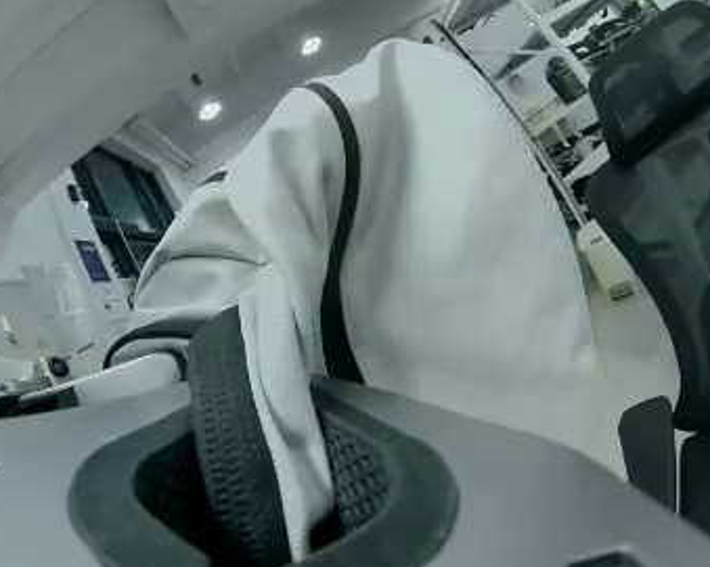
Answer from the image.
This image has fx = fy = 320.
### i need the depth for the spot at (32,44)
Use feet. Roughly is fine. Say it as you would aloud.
Three feet.

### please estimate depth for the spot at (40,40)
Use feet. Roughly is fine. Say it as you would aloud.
Three feet.

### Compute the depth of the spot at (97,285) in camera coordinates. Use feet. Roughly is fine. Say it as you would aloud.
Eight feet.

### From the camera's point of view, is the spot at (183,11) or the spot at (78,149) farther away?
The spot at (78,149).

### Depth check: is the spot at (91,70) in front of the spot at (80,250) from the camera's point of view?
Yes.

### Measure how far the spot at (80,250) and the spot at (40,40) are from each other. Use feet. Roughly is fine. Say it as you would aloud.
Seven feet.

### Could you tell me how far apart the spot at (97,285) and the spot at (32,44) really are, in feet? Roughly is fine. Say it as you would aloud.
Seven feet.

